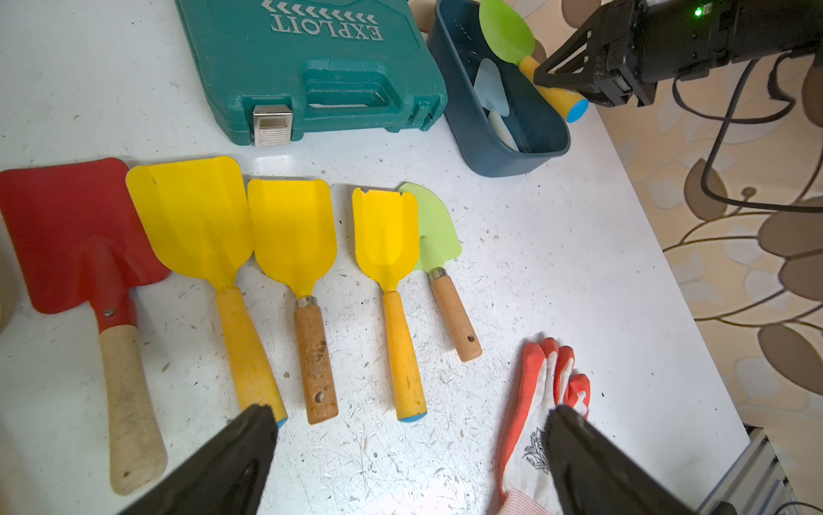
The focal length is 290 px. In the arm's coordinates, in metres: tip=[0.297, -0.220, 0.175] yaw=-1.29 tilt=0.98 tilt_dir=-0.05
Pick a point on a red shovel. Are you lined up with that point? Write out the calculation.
Red shovel: pixel (73, 222)
Spot straight below the gripper: (326, 407)
Error right in the picture: about -0.180 m
Error up in the picture: about 0.108 m
Picture right, in the arm's axes = (cos(yaw), sin(yaw)) = (cos(-1.29), sin(-1.29)) = (0.277, -0.961)
Picture up, in the arm's axes = (-sin(yaw), cos(yaw)) = (0.961, 0.277)
Move = error right * picture right + error up * picture up = -0.180 * (0.277, -0.961) + 0.108 * (0.961, 0.277) = (0.054, 0.203) m
New position = tip + move = (0.297, -0.220) + (0.054, 0.203) = (0.351, -0.017) m
Length of the move = sqrt(0.054^2 + 0.203^2) = 0.210 m
Lined up (within 0.02 m)? 0.210 >= 0.02, so no
